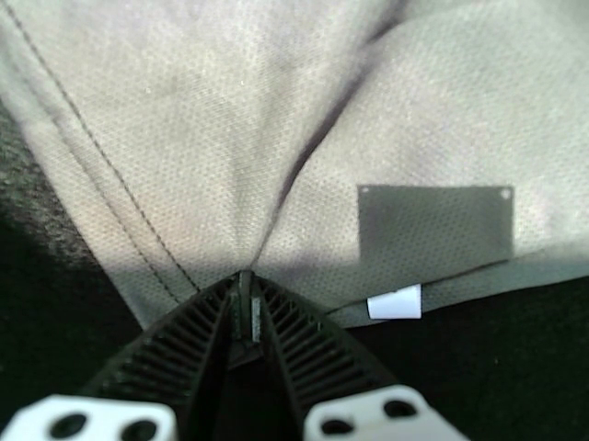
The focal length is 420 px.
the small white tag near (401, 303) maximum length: 0.016 m.
